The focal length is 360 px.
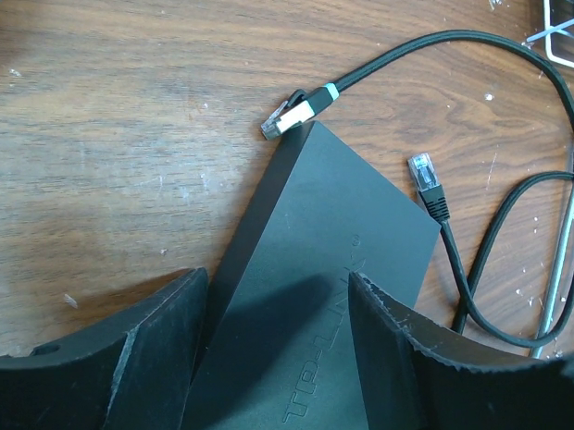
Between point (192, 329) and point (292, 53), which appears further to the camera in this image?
point (292, 53)

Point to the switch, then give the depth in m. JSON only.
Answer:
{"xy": [318, 272], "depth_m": 0.154}

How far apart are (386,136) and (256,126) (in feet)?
0.278

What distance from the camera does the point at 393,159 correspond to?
214 mm

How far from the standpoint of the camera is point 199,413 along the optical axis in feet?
0.418

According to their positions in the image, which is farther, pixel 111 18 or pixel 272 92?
pixel 272 92

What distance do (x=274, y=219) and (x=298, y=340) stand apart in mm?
52

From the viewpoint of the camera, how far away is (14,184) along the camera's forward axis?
0.121 meters

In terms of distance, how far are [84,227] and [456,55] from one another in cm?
25.2

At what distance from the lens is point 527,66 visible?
0.980ft

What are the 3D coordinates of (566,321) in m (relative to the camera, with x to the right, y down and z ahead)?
(0.257, 0.098, 0.321)

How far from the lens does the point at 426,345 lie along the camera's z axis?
0.074 meters

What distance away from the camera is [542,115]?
0.314 meters

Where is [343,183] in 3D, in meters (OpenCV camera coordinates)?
(0.025, -0.014, 0.161)

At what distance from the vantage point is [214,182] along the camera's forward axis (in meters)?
0.156

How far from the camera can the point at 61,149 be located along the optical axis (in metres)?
0.127

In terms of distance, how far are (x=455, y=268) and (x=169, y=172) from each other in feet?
0.603
